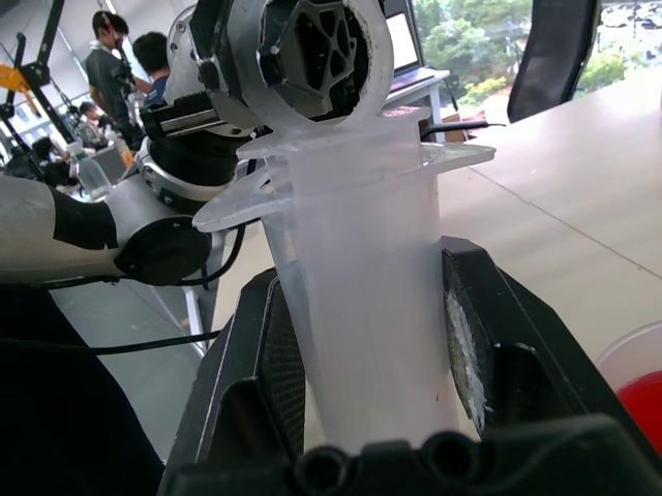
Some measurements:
Please compute the straight-line distance between the point at (107, 240) and the syringe barrel at pixel (362, 311). Use centimetres. 24.8 cm
Please tell me the depth of the point at (107, 240) as seen from the camera. Use centimetres. 27.1 cm
need distance the point at (175, 208) to the point at (289, 123)
Use centimetres. 20.1 cm
Quick one: depth of the point at (426, 307)? Use centimetres. 8.1 cm
Need depth of the syringe barrel at pixel (362, 311) from the camera. Use centimetres. 7.7 cm
dist the point at (426, 307) to the point at (394, 424)? Use centimetres. 2.7 cm
Depth reading at the point at (175, 208)? Use centimetres. 26.7 cm
